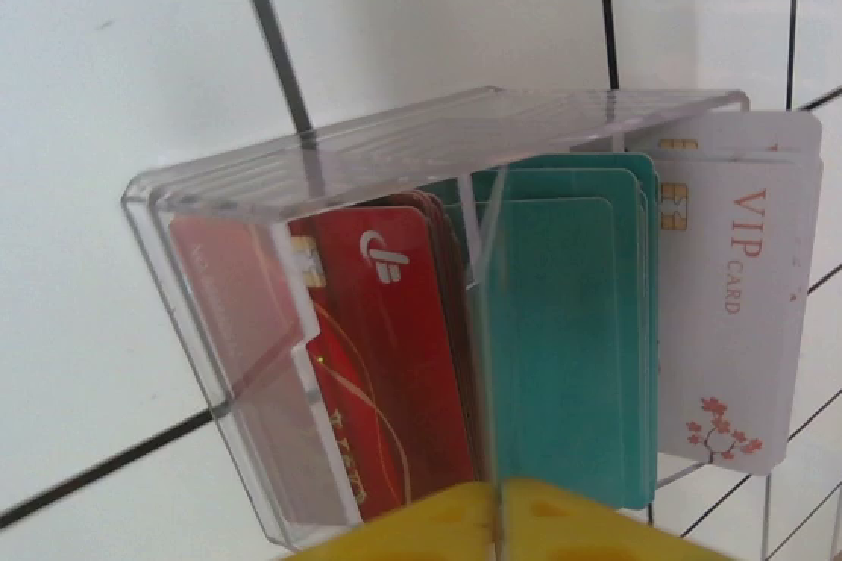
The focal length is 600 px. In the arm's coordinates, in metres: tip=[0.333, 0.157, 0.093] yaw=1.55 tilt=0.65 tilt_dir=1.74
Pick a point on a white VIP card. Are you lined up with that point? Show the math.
White VIP card: at (744, 316)
Going straight down, the gripper lands at: (376, 405)
Error right in the picture ≈ 0.081 m
Error up in the picture ≈ 0.010 m
Picture right, in the arm's axes = (cos(yaw), sin(yaw)) = (cos(1.55), sin(1.55)) = (0.021, 1.000)
Picture up, in the arm's axes = (-sin(yaw), cos(yaw)) = (-1.000, 0.021)
Move = error right * picture right + error up * picture up = 0.081 * (0.021, 1.000) + 0.010 * (-1.000, 0.021) = (-0.008, 0.081) m
Target = tip + move = (0.333, 0.157) + (-0.008, 0.081) = (0.325, 0.238) m
Length of the move = sqrt((-0.008)^2 + 0.081^2) = 0.081 m
Lined up (within 0.02 m)? 0.081 >= 0.02, so no
